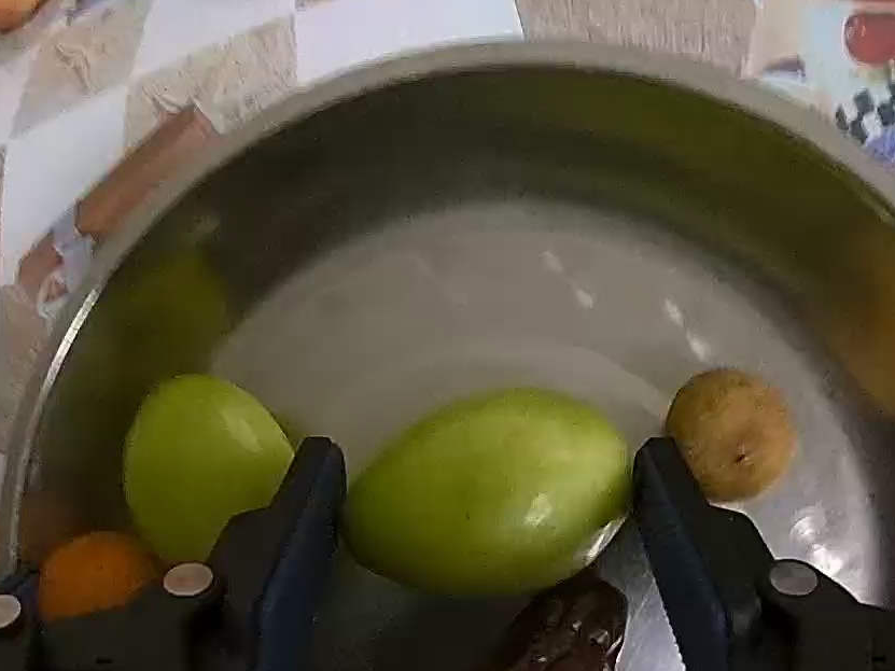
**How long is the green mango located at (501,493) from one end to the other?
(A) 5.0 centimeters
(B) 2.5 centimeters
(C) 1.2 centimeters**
A

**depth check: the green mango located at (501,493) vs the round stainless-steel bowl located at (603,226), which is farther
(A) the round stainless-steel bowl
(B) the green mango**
A

